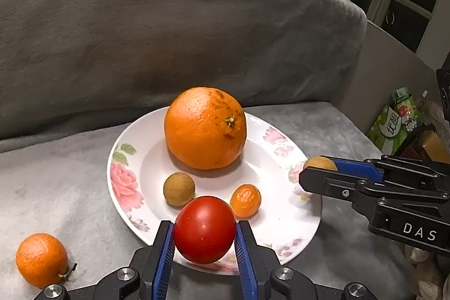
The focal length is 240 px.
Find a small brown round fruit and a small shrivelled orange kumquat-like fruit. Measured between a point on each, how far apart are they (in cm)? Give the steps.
Small brown round fruit: pixel (178, 189), depth: about 18.2 cm
Small shrivelled orange kumquat-like fruit: pixel (245, 200), depth: about 18.9 cm
Gap across the image: about 5.2 cm
Depth gap = 18.9 - 18.2 = 0.7 cm
Distance = sqrt(gap across the image^2 + depth gap^2) = sqrt(5.2^2 + 0.7^2) = 5.2 cm
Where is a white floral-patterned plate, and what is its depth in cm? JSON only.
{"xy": [126, 187], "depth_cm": 17.2}
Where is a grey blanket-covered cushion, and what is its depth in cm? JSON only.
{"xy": [114, 32], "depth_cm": 17.5}
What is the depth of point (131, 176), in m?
0.18
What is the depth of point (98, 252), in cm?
15.6
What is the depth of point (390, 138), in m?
0.58
